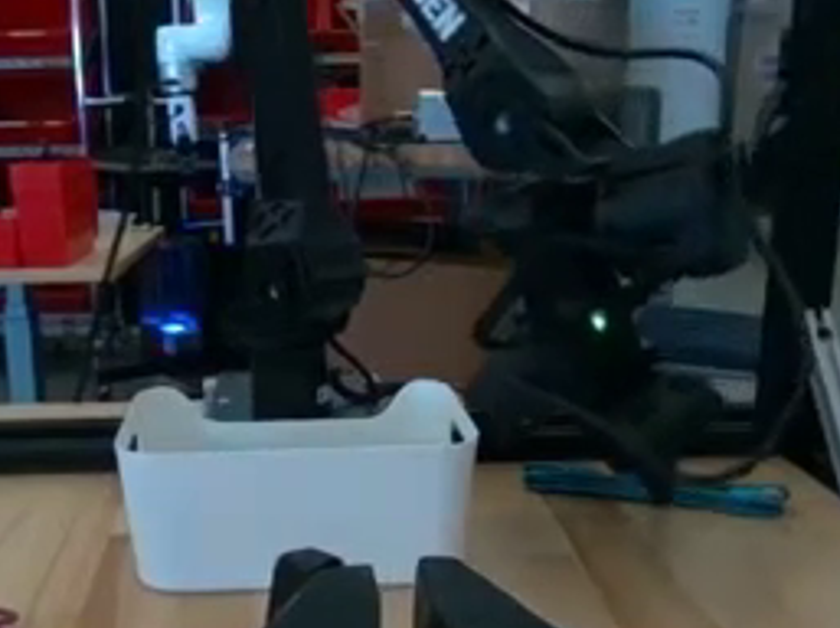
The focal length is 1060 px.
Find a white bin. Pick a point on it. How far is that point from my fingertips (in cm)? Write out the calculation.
Where the fingertips would meet: pixel (413, 618), depth ≈ 11.0 cm
White bin: pixel (341, 485), depth ≈ 55.3 cm
Forward = object depth - fingertip depth = 55.3 - 11.0 = 44.3 cm
Right of the fingertips ≈ 0.3 cm
Down from the fingertips ≈ 0.8 cm
Straight-line distance = √(forward² + right² + down²) = √(44.3² + 0.3² + 0.8²) = 44.3 cm
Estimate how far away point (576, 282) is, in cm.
62.2
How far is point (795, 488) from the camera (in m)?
0.714
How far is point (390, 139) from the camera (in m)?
2.489
